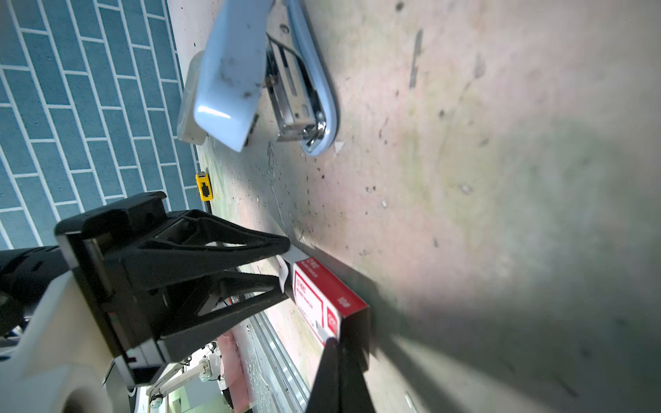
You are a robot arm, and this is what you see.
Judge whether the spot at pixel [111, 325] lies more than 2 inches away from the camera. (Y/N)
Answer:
Y
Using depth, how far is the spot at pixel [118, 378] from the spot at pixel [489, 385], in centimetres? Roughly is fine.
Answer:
16 centimetres
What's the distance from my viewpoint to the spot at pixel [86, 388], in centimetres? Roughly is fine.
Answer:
Approximately 8 centimetres.
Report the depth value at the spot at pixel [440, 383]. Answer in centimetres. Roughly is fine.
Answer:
The spot at pixel [440, 383] sits about 7 centimetres away.
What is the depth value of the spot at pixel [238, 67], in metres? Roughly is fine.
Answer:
Roughly 0.07 metres.
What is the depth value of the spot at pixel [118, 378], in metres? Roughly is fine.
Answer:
Its depth is about 0.11 metres.
